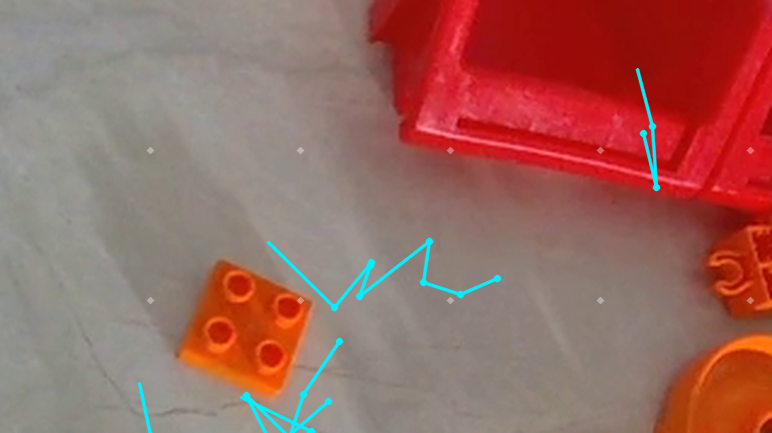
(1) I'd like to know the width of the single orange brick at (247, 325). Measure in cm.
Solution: 3.1
